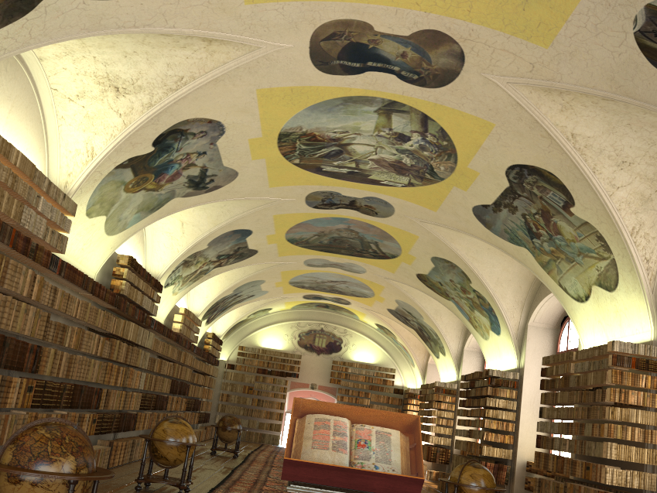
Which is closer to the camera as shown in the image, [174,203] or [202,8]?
[202,8]

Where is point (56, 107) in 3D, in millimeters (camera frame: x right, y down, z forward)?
(-4615, -2350, 11693)

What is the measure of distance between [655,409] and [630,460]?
1172 millimetres

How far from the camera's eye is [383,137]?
1403cm

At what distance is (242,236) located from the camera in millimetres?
21067

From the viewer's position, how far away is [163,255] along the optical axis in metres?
19.8

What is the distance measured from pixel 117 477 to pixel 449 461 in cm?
1629

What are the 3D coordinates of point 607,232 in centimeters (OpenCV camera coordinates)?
(509, -25, 1259)

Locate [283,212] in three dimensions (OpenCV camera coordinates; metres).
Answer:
(-1.28, -0.96, 19.50)

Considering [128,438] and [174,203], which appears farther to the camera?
[128,438]

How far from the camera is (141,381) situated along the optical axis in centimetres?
1862

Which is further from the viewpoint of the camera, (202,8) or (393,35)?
(393,35)

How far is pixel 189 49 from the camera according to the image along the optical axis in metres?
10.7

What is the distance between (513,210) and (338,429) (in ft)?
31.6

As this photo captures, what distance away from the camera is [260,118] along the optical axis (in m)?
13.3

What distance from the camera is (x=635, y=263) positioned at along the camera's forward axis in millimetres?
12310

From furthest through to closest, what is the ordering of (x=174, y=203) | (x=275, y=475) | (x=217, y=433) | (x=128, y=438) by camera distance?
(x=217, y=433), (x=275, y=475), (x=128, y=438), (x=174, y=203)

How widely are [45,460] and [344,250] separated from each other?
17.9 m

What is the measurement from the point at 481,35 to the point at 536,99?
1.65 metres

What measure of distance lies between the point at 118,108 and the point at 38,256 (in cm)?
286

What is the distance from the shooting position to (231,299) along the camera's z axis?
29.6m

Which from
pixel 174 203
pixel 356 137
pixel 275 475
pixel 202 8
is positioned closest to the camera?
pixel 202 8

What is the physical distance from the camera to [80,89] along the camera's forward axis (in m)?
11.4
